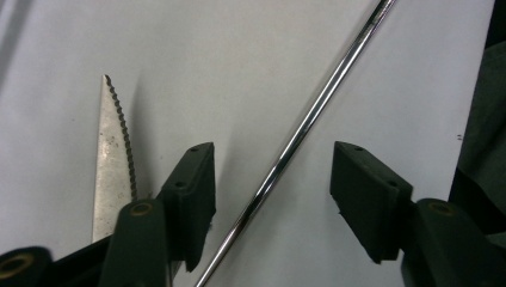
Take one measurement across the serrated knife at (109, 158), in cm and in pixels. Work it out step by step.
Physical size ~ 1.3 cm
Edges: (96, 158), (127, 160)
Size in the image = sqrt((127 - 96)**2 + (160 - 158)**2) = 31 px
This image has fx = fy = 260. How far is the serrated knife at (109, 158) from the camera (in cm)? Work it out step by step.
Depth = focal length * physical size / size in the image = 260 * 1.3 / 31 = 10.9 cm
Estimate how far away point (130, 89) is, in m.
0.129
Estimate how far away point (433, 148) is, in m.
0.131
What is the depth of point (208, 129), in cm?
12.9
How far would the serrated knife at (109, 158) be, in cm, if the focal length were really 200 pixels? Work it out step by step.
Depth = focal length * physical size / size in the image = 200 * 1.3 / 31 = 8.4 cm
